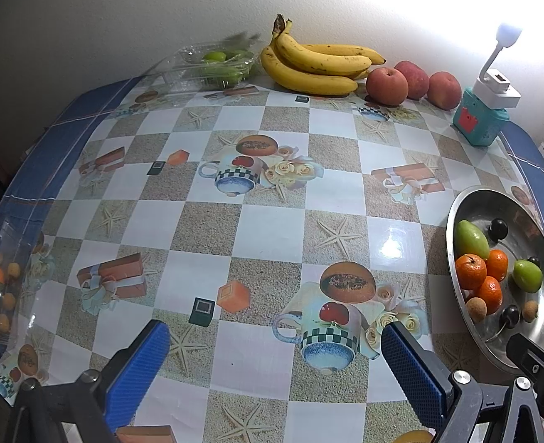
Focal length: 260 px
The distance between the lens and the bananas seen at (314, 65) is 35.4 centimeters.
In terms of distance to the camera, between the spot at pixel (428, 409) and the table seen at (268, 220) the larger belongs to the table seen at (268, 220).
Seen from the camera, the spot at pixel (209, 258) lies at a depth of 24.0 centimeters.
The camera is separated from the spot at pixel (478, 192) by 24.3 centimeters.
